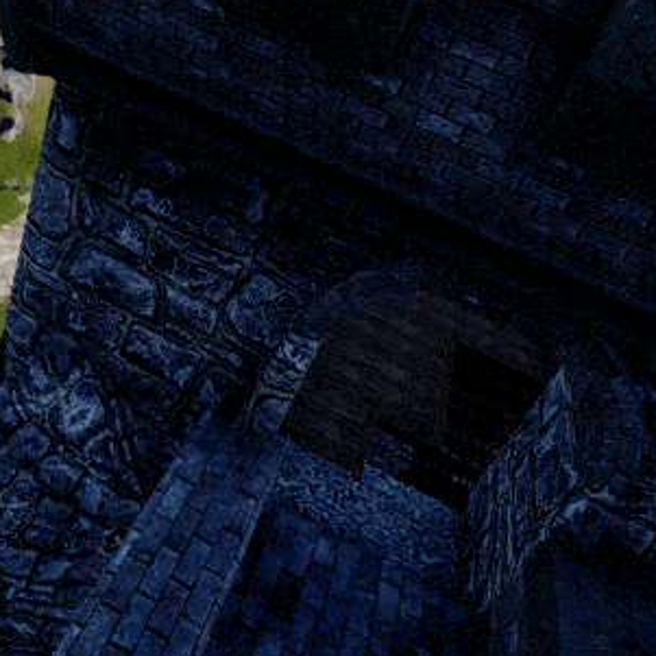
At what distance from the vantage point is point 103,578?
5.92 metres

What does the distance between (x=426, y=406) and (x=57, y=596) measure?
6.09 meters

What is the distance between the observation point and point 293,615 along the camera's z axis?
7.64 m

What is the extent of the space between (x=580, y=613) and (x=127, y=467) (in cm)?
495

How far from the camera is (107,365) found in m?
7.95

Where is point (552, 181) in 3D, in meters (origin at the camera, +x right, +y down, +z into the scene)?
(1.66, -1.13, 5.30)

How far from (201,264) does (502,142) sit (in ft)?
10.5

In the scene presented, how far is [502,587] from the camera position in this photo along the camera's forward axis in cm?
805

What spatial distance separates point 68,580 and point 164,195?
17.5ft

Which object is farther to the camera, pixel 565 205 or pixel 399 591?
pixel 399 591

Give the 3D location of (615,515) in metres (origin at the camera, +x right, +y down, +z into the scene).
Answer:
(2.69, 1.70, 7.35)

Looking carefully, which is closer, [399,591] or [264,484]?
[264,484]

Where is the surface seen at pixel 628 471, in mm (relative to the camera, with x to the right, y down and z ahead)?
(2689, 1227, 6960)

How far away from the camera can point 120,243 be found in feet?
23.2

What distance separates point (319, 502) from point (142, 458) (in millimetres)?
2396

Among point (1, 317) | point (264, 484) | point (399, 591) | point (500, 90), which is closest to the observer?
point (500, 90)

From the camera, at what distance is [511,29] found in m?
4.80

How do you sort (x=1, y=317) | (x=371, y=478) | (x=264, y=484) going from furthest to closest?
(x=1, y=317) > (x=371, y=478) > (x=264, y=484)

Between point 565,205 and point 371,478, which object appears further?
point 371,478

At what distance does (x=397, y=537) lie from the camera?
31.6 feet

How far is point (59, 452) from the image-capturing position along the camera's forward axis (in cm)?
811

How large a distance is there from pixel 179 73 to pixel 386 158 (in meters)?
1.86

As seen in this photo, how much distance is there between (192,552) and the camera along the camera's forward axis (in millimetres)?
6421
